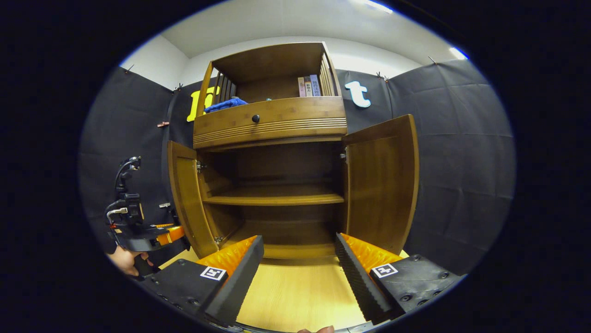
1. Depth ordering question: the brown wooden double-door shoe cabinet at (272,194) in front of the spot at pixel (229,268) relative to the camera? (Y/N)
N.
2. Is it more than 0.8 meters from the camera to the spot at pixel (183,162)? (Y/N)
N.
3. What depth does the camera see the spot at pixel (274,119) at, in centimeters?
44.9 centimeters.
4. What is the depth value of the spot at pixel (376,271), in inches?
2.3 inches.
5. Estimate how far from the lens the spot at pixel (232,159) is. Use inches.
31.4 inches.
